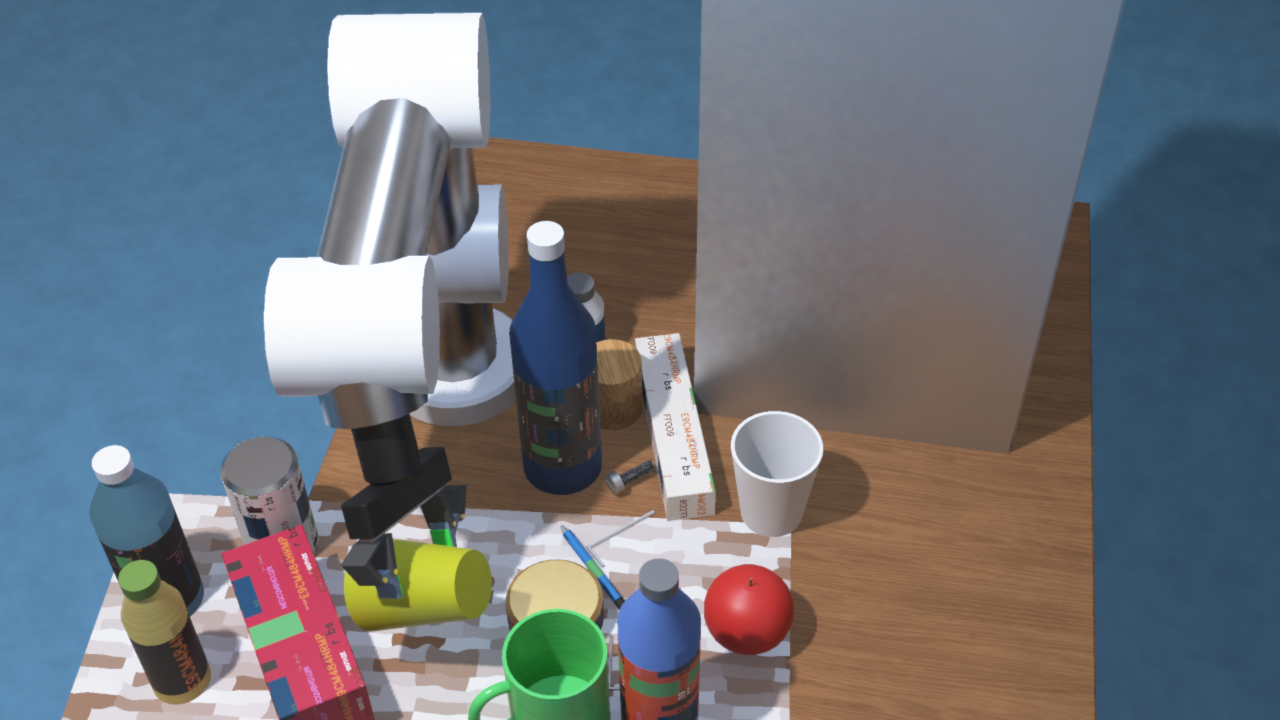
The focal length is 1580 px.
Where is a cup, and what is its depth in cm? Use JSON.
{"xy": [425, 588], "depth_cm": 126.5}
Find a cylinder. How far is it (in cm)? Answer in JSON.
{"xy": [619, 384], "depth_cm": 150.0}
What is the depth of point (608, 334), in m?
1.635
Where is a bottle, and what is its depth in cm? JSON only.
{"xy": [141, 524], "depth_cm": 130.0}
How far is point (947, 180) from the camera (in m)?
1.291
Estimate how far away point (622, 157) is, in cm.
182.5
